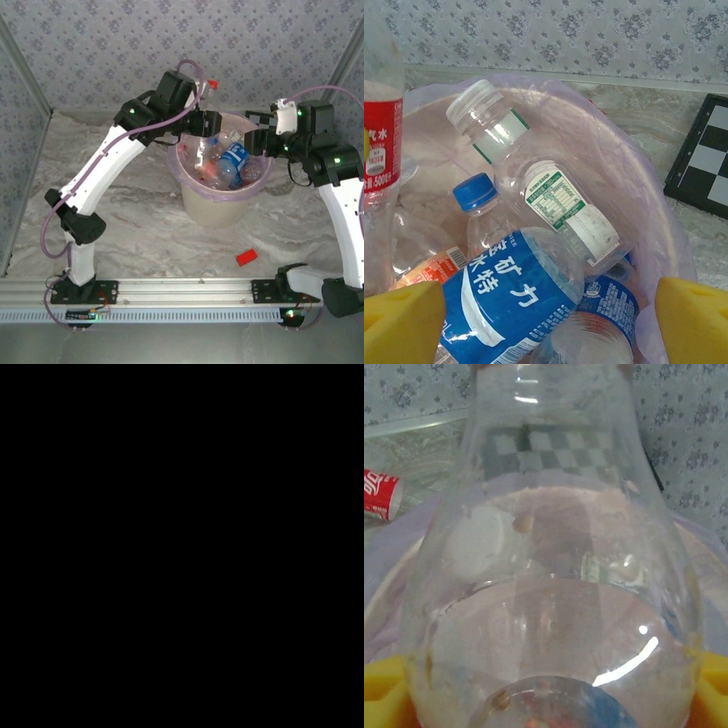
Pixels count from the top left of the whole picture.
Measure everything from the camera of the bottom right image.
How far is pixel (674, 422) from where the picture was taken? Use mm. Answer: Pixel (674, 422) sits about 594mm away.
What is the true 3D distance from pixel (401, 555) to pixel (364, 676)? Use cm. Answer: 7.4cm or so.
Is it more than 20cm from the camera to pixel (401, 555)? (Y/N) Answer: N.
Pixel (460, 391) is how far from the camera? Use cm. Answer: Estimated at 54.1cm.
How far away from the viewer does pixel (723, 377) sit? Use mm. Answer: The depth is 498mm.
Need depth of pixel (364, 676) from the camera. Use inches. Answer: Maybe 2.8in.
